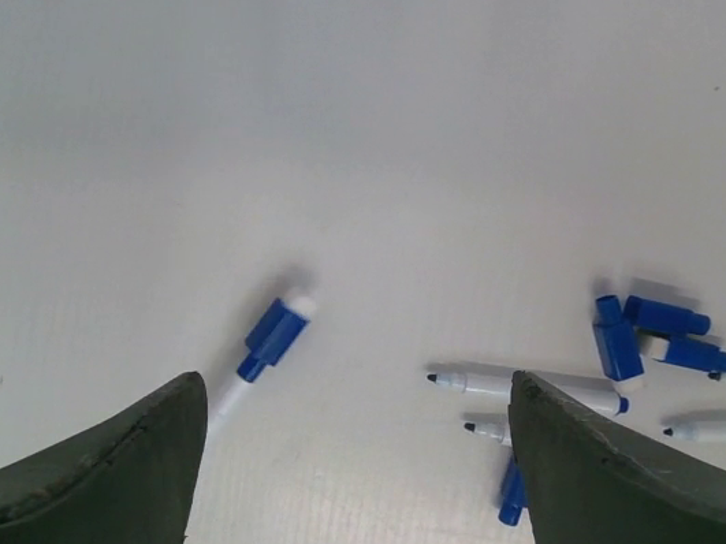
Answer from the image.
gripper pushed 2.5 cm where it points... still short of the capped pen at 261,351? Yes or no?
yes
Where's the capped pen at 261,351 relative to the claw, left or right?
left
